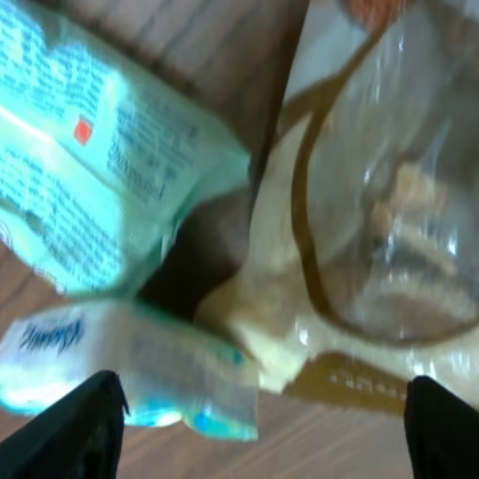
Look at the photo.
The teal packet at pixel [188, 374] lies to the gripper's left.
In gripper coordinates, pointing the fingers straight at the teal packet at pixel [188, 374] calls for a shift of 26 mm left and 21 mm down.
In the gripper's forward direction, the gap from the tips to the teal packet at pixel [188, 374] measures 30 mm.
